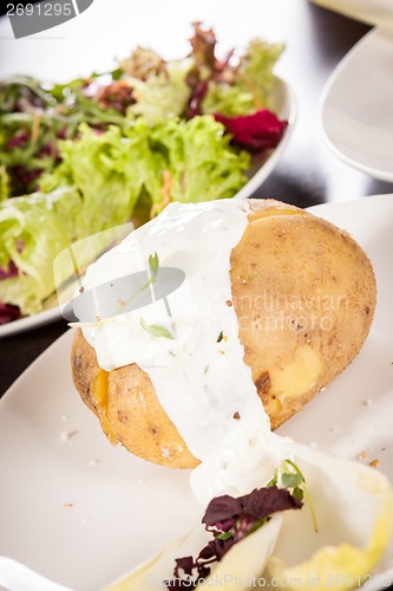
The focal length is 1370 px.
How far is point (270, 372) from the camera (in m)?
0.447
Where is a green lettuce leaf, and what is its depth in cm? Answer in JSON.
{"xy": [246, 83], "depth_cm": 67.2}
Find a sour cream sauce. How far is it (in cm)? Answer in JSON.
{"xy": [194, 344], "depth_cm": 43.9}
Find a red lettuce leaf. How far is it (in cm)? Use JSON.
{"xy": [255, 130], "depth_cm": 62.0}
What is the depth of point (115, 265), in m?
0.457
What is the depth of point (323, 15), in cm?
72.5
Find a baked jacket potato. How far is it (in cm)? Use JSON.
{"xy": [274, 330], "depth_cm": 44.7}
